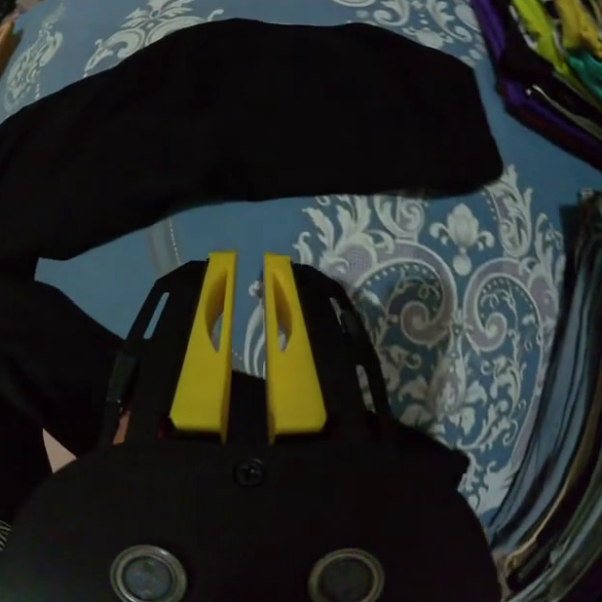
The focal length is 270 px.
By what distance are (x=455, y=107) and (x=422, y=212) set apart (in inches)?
4.99

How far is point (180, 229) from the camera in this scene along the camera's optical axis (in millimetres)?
261

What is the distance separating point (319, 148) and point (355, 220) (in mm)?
75

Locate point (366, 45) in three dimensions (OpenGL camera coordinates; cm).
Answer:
(9.1, 27.7, -22.2)

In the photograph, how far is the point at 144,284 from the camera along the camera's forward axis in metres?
0.267

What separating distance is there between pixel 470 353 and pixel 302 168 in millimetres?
242

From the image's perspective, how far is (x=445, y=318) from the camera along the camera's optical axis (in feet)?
0.819

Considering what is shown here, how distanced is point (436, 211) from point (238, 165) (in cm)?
19.7

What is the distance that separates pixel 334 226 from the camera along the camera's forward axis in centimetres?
25.1

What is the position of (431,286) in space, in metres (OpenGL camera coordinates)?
(0.123, 0.010, -0.249)

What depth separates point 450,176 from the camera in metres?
0.232

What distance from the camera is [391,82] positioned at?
224mm

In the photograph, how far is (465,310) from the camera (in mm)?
248

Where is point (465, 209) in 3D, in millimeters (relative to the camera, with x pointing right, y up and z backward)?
(167, 83, -242)

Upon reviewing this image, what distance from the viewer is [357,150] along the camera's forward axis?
231 millimetres

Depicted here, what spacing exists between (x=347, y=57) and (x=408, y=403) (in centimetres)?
35.2

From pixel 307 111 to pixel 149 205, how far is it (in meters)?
0.189

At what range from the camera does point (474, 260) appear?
9.63 inches
